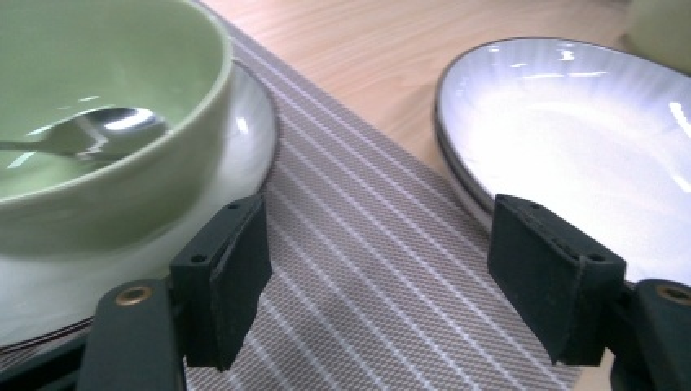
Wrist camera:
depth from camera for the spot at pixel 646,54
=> 29.5 centimeters.
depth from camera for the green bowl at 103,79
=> 17.4 centimeters.
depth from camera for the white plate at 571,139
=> 21.7 centimeters.
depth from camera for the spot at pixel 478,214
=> 15.3 centimeters.
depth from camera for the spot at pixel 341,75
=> 25.3 centimeters.
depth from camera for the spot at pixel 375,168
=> 19.9 centimeters.
